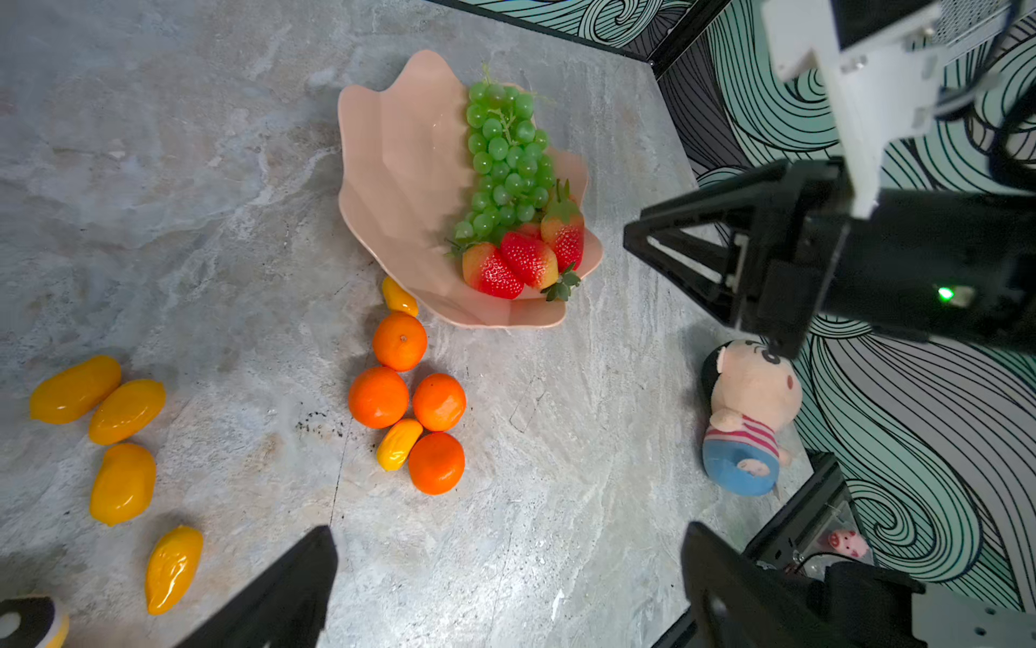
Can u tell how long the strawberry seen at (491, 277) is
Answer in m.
Around 0.054 m, longest side.
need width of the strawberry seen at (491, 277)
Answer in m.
About 0.036 m across.
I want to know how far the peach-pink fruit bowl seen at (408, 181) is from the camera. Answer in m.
Roughly 0.340 m from the viewpoint.
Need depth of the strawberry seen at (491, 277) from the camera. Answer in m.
About 0.321 m.
